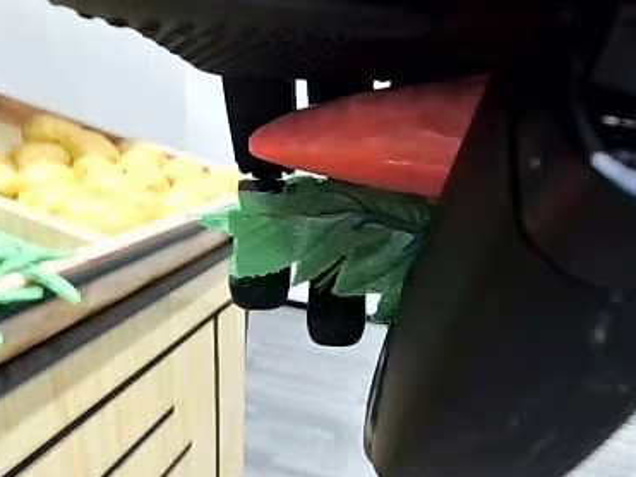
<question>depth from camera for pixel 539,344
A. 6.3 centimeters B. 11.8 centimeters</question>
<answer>A.</answer>
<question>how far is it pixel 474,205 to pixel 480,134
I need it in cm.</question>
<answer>0.9 centimeters</answer>
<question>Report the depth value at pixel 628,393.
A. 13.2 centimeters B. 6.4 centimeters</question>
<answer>B.</answer>
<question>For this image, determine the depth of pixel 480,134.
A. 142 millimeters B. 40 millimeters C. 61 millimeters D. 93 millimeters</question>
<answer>C.</answer>
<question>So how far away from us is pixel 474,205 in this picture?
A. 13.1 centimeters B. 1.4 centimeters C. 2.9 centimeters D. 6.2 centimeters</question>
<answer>D.</answer>
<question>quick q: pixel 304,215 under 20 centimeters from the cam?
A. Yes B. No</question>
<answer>A.</answer>
